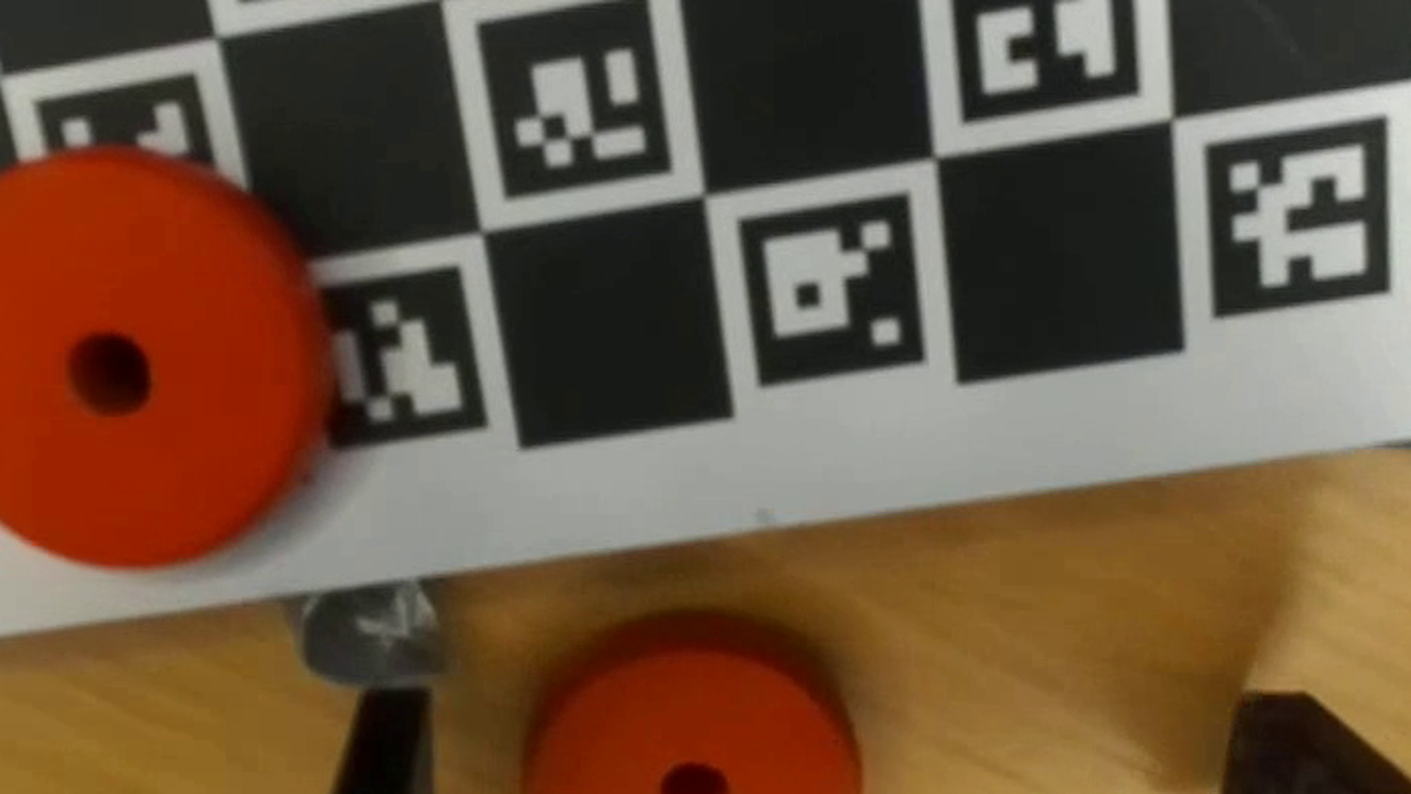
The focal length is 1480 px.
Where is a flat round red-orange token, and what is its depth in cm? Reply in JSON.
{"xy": [650, 790], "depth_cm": 16.0}
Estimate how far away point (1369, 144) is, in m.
0.12
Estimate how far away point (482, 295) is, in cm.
13.3
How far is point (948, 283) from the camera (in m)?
0.13
